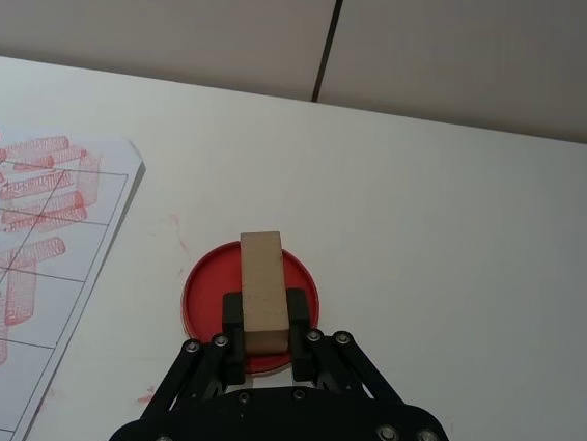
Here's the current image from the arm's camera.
max dimension of the stamp: 0.051 metres.
the stamp aperture needed: 0.018 metres.
